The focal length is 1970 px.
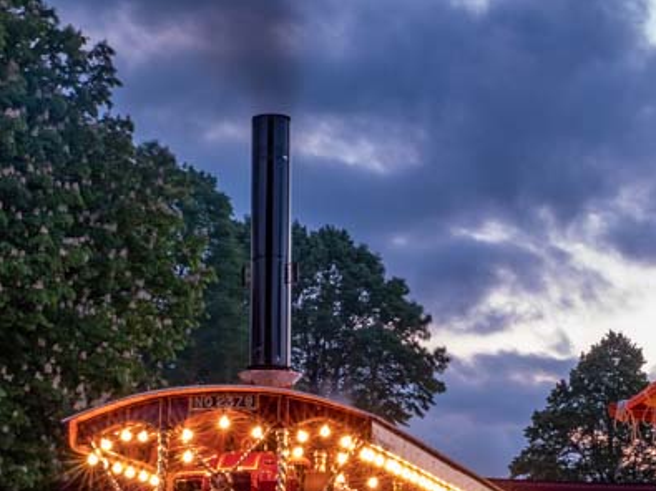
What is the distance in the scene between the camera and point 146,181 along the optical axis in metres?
22.6

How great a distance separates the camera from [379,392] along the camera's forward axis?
148 feet

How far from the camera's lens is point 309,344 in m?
46.4

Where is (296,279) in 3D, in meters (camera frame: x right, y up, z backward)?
(-0.75, -0.82, -47.37)

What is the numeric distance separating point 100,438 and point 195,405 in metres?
0.79

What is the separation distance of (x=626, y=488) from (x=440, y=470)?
302 inches

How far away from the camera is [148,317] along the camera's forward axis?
22.4 m

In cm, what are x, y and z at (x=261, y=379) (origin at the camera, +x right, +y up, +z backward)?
(-57, -115, -1692)

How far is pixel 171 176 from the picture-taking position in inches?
908

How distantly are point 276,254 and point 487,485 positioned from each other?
4.12 meters

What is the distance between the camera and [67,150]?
71.6ft

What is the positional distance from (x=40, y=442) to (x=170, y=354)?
2.84 meters

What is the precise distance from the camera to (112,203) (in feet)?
72.6

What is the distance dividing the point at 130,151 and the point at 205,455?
958 cm

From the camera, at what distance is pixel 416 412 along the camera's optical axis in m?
45.1

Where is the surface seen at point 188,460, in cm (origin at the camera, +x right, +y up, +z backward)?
(-96, -148, -1355)

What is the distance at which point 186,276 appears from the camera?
2394 cm
